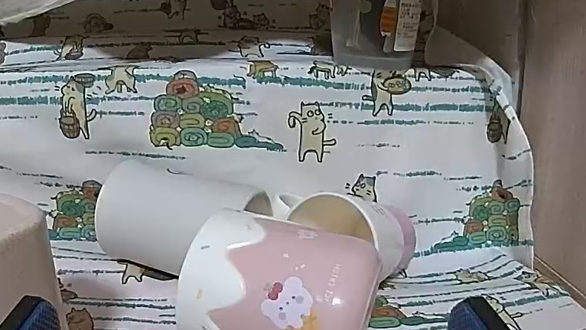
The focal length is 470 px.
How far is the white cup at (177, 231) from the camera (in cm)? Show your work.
Real size ≈ 7.1 cm
Edge pixels: (168, 272), (191, 176)
Apparent size = √((191 − 168)² + (272 − 176)²) = 99 px
Distance from the camera = focal length × real size / apparent size = 470 × 7.1 / 99 = 33.7 cm
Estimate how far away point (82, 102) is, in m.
0.367
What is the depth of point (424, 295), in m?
0.334
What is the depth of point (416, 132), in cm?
40.7
